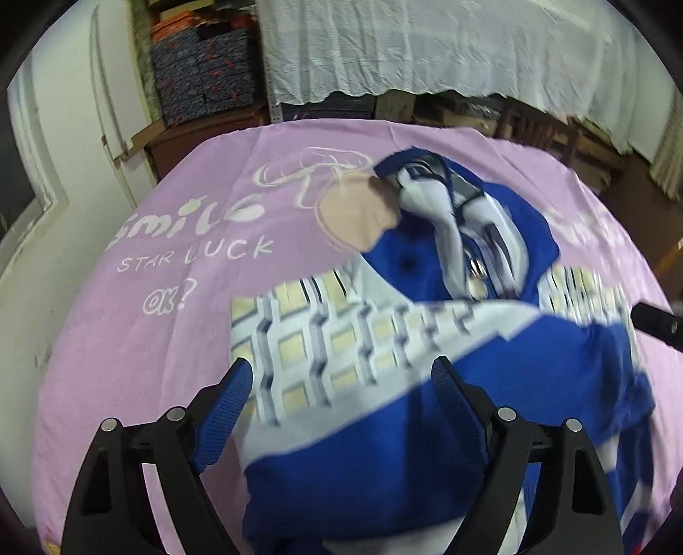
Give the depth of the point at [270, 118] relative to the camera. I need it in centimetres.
Around 93.8 cm
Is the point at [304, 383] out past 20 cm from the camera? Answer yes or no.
No
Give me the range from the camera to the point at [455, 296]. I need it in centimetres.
Around 16.1 cm
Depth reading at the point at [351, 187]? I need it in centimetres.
Around 28.1 cm
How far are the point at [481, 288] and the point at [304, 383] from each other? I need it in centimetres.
Around 13.4 cm
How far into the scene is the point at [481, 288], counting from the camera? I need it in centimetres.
Around 16.7 cm
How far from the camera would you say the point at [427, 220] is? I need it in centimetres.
Around 17.8 cm
